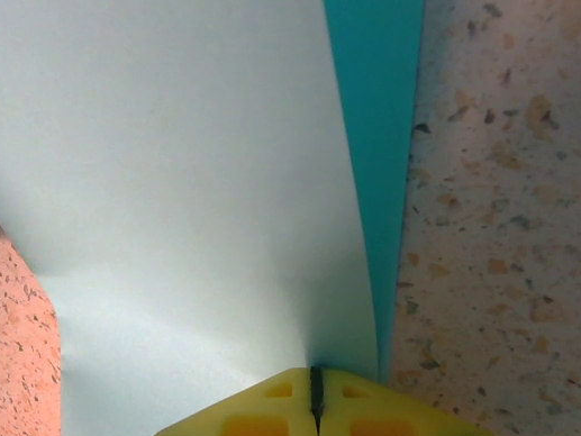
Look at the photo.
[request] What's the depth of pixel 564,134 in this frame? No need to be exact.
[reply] 6 centimetres
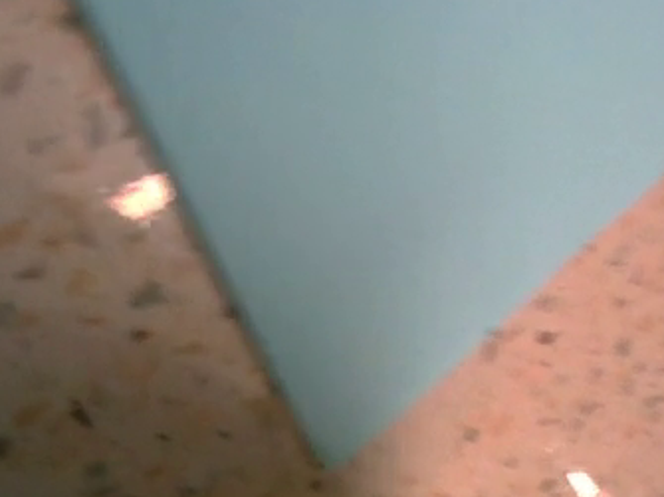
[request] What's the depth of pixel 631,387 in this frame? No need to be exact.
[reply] 13 centimetres
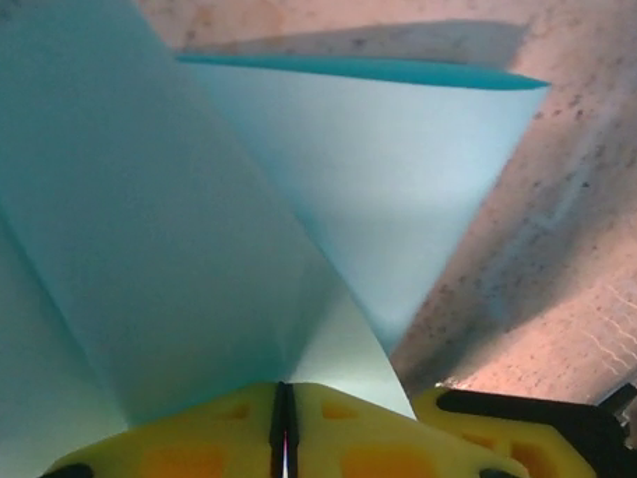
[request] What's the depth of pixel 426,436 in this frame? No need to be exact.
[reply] 7 centimetres
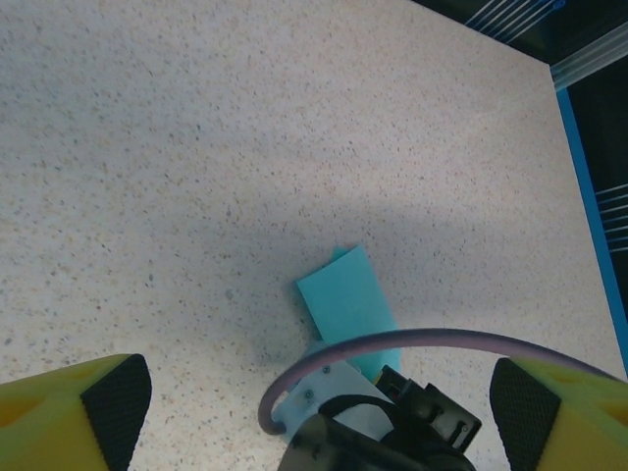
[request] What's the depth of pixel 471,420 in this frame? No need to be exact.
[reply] 27 centimetres
